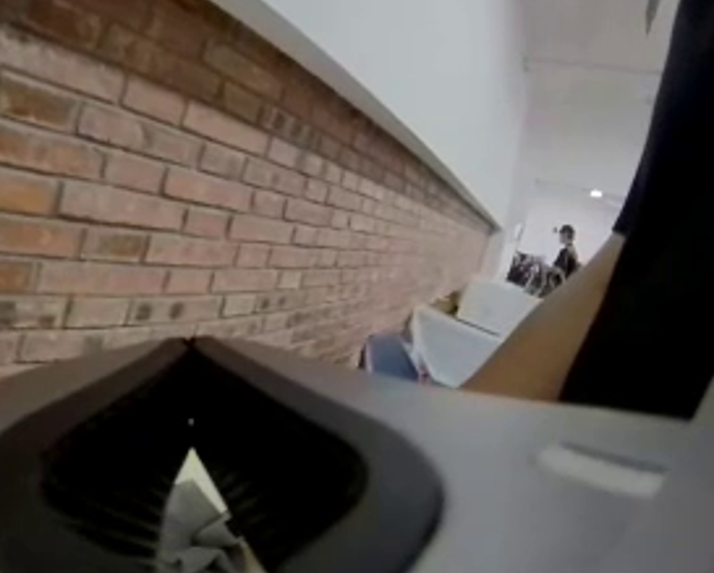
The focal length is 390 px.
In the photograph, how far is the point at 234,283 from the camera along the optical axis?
2.721 feet

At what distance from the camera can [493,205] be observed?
10.382 ft

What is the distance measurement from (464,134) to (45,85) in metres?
1.571

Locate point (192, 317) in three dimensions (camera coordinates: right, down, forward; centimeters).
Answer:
(-31.0, 7.4, 75.1)

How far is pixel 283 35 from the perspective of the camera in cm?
52.9

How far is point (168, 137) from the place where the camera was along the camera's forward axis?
52.6 centimetres

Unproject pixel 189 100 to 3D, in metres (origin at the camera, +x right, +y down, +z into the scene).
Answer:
(-0.246, -0.286, 0.532)

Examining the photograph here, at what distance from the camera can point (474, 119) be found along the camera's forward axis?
172.2cm

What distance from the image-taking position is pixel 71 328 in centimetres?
50.8

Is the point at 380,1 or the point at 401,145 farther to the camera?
the point at 401,145

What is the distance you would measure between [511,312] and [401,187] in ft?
3.936

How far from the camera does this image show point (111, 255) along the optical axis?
20.45 inches

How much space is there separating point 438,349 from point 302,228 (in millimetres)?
1559

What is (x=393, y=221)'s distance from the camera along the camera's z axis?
1.595 metres

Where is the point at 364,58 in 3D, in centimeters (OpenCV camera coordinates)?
(4.2, -41.7, 69.7)

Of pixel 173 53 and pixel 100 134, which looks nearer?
pixel 100 134

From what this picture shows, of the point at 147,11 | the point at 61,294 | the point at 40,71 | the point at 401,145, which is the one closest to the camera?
the point at 40,71

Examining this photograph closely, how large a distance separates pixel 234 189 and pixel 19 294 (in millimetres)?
430

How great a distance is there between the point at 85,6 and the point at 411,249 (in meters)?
1.744

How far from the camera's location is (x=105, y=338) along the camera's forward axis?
0.578 m

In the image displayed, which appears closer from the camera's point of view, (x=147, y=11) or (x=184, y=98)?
(x=147, y=11)

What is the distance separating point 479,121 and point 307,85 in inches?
50.73

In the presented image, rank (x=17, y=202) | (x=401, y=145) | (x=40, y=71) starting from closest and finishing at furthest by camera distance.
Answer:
(x=40, y=71)
(x=17, y=202)
(x=401, y=145)
